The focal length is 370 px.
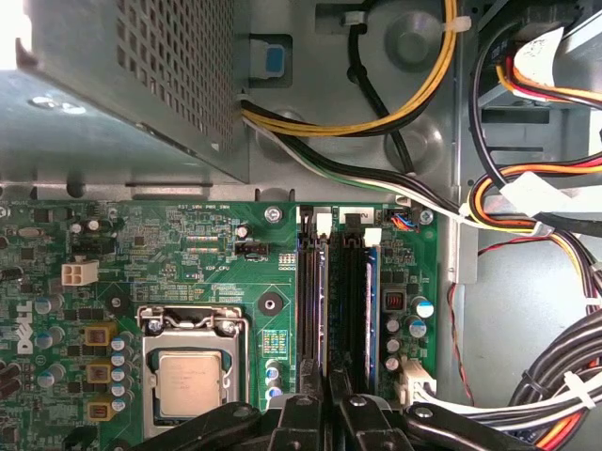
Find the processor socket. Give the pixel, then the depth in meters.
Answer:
(193, 371), 0.176 meters

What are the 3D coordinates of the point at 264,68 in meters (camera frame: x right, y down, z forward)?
(-0.017, -0.081, 0.185)

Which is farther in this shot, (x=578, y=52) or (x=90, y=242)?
(x=90, y=242)

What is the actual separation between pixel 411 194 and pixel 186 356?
0.425 ft

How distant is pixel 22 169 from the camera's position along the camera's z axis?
0.421 feet

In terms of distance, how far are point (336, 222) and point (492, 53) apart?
0.297ft

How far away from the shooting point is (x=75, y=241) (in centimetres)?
17.9

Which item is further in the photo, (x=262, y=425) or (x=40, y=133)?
(x=262, y=425)

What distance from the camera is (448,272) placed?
0.187 m

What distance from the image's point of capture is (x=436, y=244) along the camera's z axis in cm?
17.9

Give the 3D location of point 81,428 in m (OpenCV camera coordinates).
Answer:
(-0.108, 0.098, 0.183)

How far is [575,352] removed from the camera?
0.421 ft

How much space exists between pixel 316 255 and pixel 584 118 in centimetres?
14.8

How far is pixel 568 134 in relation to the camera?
180mm

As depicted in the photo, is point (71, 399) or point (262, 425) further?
point (71, 399)

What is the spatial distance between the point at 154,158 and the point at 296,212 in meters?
0.087

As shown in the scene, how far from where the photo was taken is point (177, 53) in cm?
8.2

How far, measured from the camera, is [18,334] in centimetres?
18.2
